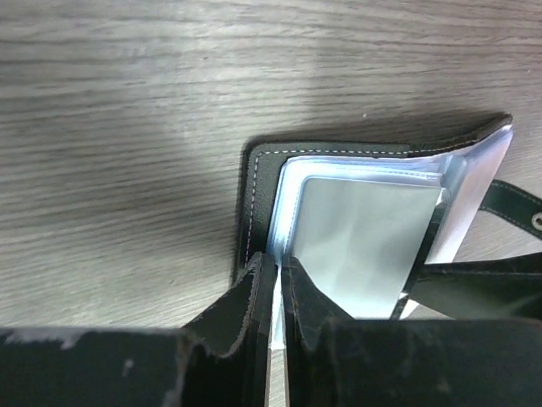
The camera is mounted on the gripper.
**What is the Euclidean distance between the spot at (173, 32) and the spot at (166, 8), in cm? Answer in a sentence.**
The spot at (173, 32) and the spot at (166, 8) sit about 0.5cm from each other.

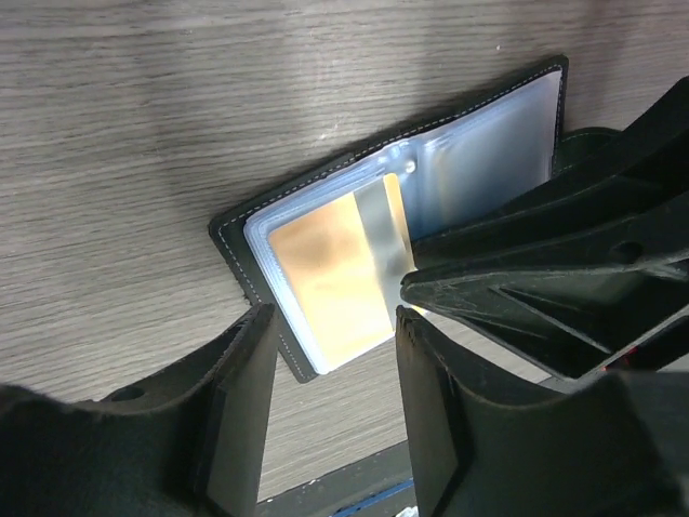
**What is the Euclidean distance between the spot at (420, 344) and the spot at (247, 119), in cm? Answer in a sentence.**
The spot at (420, 344) and the spot at (247, 119) sit about 8.8cm from each other.

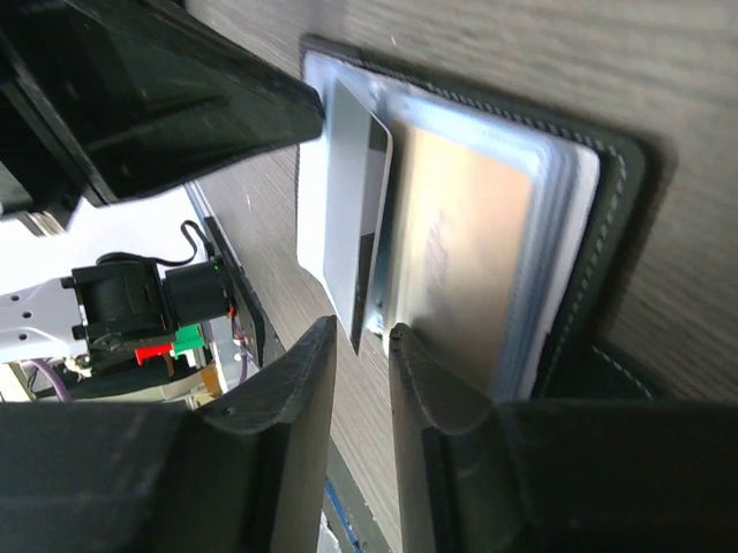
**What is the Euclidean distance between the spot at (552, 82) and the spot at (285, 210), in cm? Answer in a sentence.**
The spot at (552, 82) and the spot at (285, 210) sit about 20.2cm from each other.

